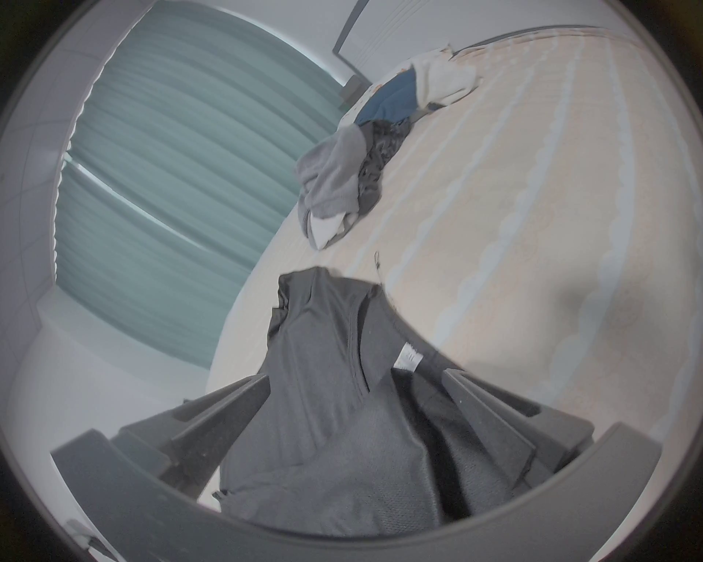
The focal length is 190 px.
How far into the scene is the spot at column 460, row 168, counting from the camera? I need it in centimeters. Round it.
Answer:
18 cm
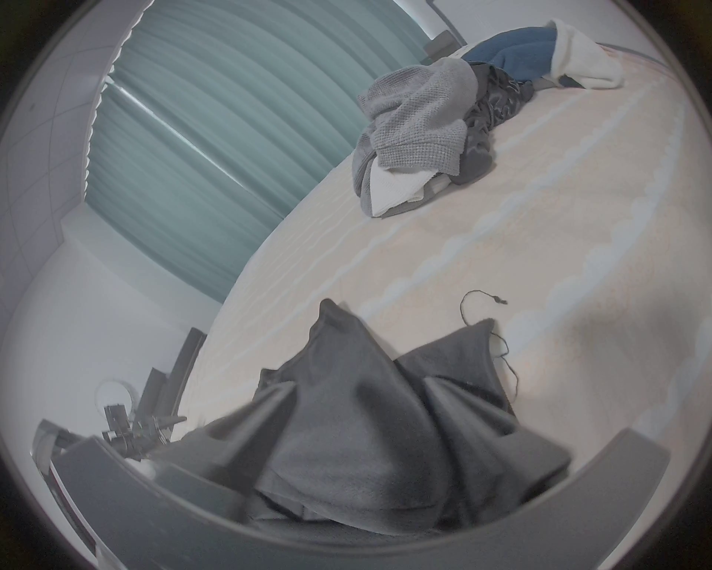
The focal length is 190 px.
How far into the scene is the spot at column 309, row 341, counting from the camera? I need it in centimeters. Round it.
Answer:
18 cm
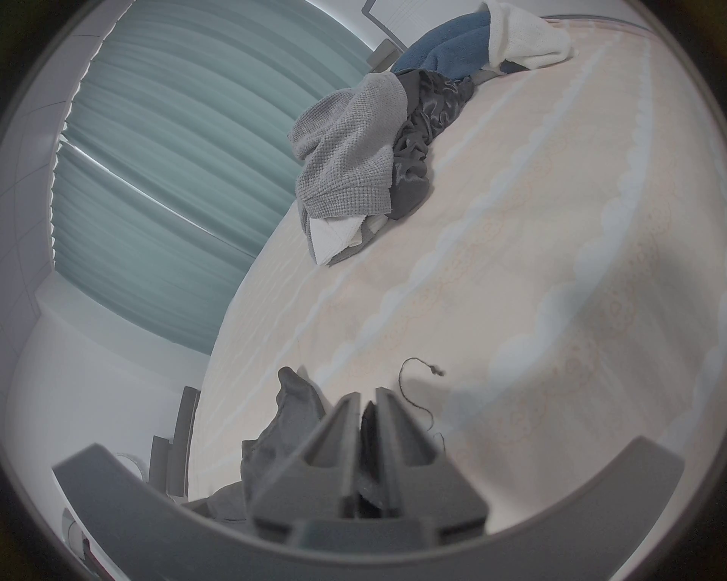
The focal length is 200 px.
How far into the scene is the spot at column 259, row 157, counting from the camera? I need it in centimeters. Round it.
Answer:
101 cm
